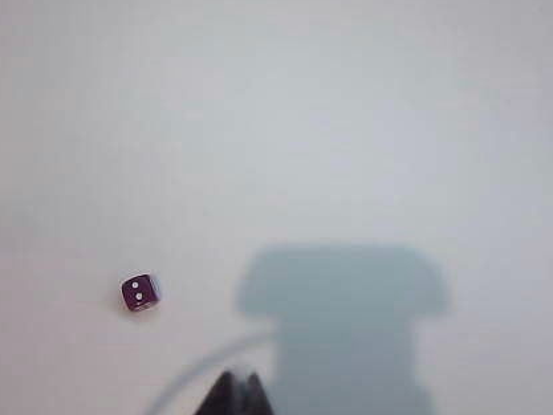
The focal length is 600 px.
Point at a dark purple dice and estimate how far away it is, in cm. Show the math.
Location: (142, 293)
Opposite edges: (136, 278), (146, 308)
Apparent size = sqrt((146 - 136)^2 + (308 - 278)^2) = 32 px
True size: about 1.3 cm
Depth = focal length * true size / apparent size = 600 * 1.3 / 32 = 24.4 cm
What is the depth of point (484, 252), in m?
0.28
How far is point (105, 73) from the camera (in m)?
0.31
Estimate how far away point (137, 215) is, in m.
0.28
